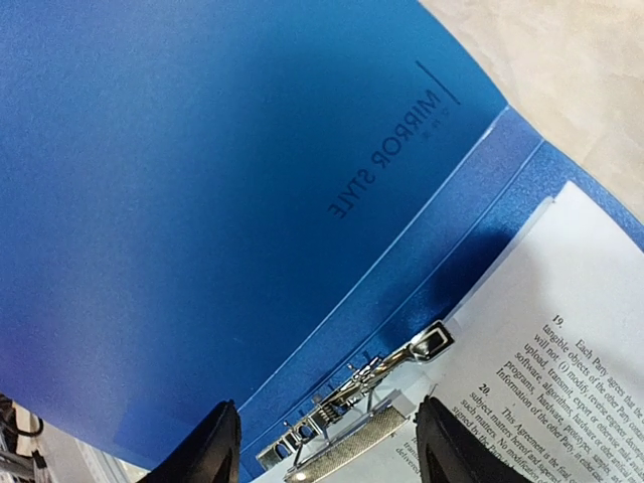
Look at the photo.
Of the metal clip seen at (354, 439) and the surface at (305, 364), the one with the larger depth is the surface at (305, 364).
Of the surface at (531, 310) and the surface at (381, 351), the one with the larger depth is the surface at (381, 351).
Of the surface at (60, 259) and the surface at (328, 373), the one with the larger depth is the surface at (328, 373).
